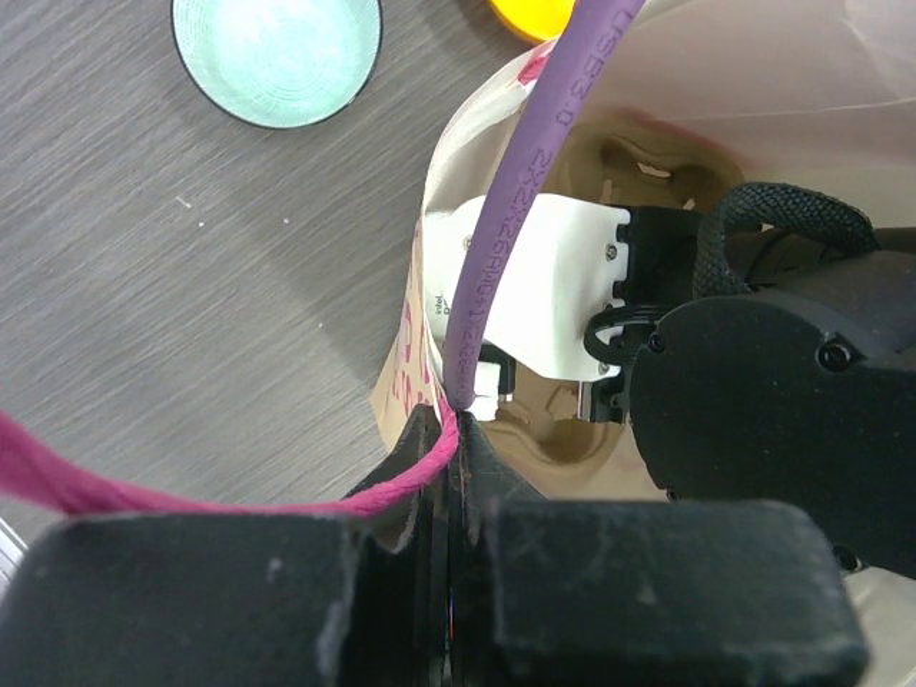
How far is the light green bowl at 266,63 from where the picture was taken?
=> 34.3 cm
